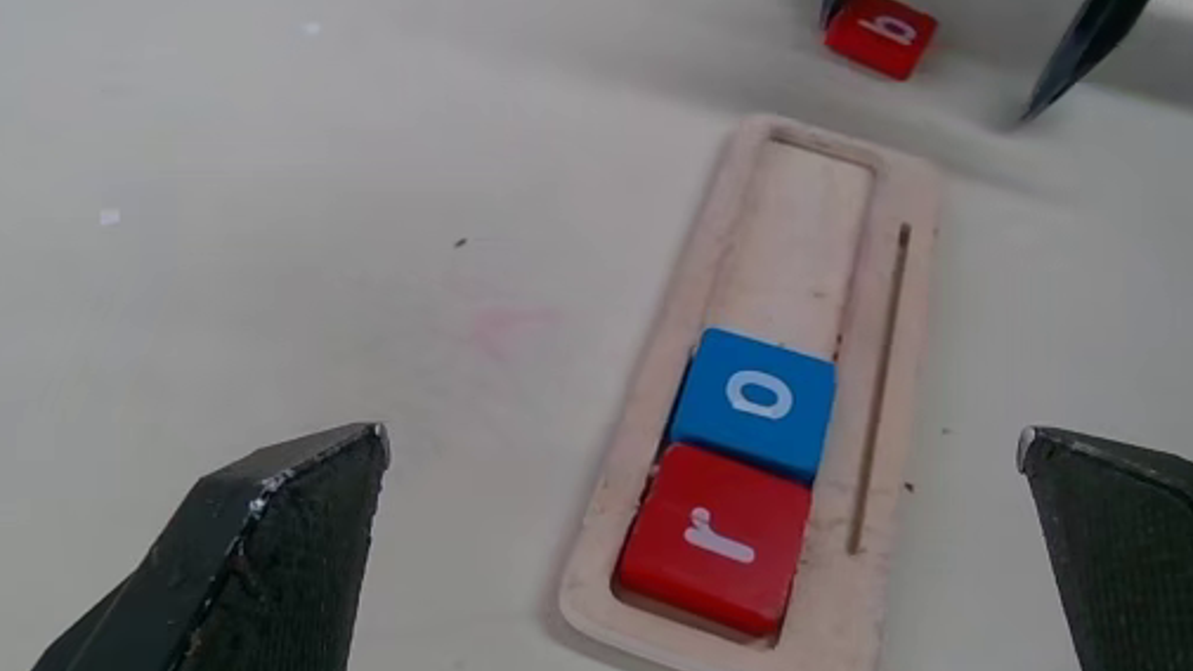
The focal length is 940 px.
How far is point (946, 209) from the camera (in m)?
0.261
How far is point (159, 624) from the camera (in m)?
0.063
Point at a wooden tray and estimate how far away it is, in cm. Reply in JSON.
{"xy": [806, 253], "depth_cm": 24.1}
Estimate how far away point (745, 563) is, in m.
0.175
